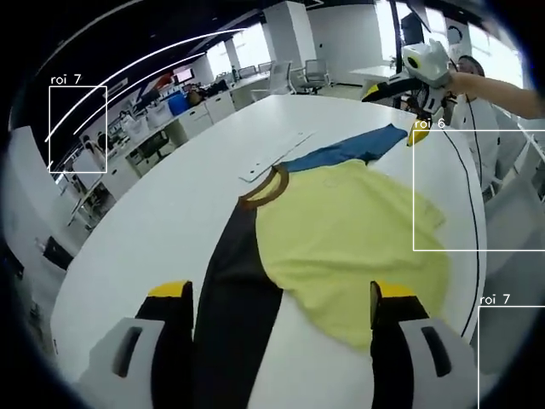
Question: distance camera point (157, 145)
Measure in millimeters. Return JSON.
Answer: {"answer_mm": 2333}

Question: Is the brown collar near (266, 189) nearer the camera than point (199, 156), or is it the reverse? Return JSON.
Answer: {"answer": "brown collar near (266, 189)"}

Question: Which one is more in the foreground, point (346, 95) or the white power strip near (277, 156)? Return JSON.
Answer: {"answer": "white power strip near (277, 156)"}

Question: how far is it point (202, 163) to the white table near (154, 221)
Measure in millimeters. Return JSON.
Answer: {"answer_mm": 265}

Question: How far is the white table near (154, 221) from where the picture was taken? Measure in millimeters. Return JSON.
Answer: {"answer_mm": 424}

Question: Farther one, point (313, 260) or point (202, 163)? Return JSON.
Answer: {"answer": "point (202, 163)"}

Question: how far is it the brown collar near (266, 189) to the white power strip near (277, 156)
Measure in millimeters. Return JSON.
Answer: {"answer_mm": 140}

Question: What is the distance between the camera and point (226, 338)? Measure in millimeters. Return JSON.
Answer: {"answer_mm": 202}

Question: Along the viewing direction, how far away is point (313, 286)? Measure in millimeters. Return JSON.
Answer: {"answer_mm": 234}

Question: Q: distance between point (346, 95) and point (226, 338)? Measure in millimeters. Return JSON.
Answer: {"answer_mm": 4298}

